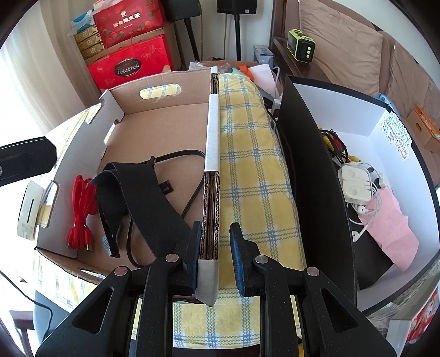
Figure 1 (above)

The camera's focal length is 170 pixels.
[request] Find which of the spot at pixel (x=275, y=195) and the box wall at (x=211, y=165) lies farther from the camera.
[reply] The spot at pixel (x=275, y=195).
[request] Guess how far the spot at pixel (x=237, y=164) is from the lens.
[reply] Roughly 18.3 cm.
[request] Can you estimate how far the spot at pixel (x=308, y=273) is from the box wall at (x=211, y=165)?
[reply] Roughly 8.5 cm.
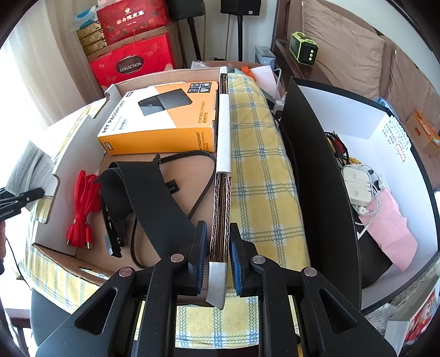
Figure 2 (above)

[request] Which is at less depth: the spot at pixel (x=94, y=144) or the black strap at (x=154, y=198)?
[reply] The black strap at (x=154, y=198).
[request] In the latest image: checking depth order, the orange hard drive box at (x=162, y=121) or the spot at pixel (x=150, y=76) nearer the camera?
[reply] The orange hard drive box at (x=162, y=121).
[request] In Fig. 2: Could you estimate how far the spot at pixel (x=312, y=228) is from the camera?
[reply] Roughly 17.4 cm.
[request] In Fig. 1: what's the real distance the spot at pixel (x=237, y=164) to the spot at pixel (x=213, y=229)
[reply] Roughly 10.0 cm.
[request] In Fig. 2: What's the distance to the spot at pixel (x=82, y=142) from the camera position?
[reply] Roughly 15.7 cm.
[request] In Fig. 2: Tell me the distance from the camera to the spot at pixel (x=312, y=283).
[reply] Roughly 5.5 cm.
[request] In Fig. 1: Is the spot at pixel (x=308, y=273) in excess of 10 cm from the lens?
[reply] No.
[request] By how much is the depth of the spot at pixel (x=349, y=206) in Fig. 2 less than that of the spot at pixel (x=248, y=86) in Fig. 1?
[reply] 15.2 cm.
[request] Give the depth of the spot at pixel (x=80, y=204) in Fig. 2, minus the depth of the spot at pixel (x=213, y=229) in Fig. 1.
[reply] 3.6 cm.
